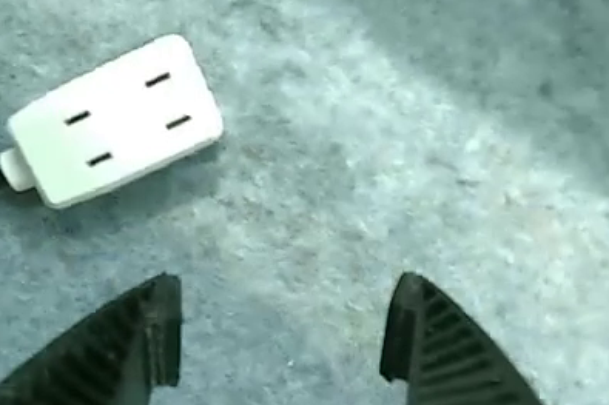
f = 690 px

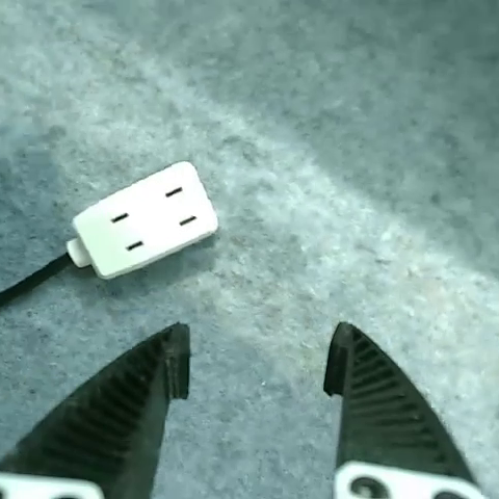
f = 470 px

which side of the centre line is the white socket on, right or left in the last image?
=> left
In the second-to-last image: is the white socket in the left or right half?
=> left
